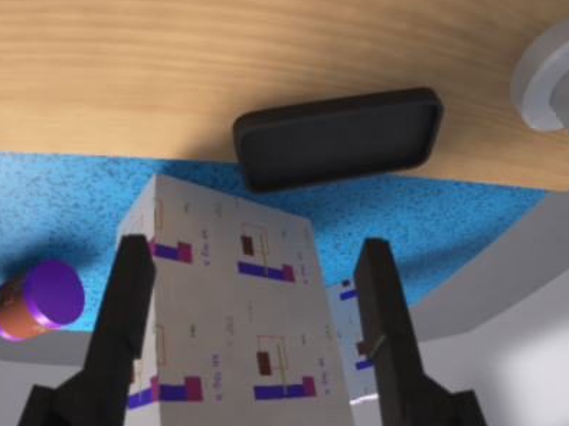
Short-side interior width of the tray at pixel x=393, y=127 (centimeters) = 5.9
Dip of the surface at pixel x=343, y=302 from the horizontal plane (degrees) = 90
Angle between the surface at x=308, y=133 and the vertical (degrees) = 90
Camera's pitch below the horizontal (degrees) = 32
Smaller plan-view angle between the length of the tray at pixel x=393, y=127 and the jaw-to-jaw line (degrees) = 8
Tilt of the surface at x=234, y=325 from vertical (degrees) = 0
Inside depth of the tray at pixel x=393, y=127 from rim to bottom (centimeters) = 0.8
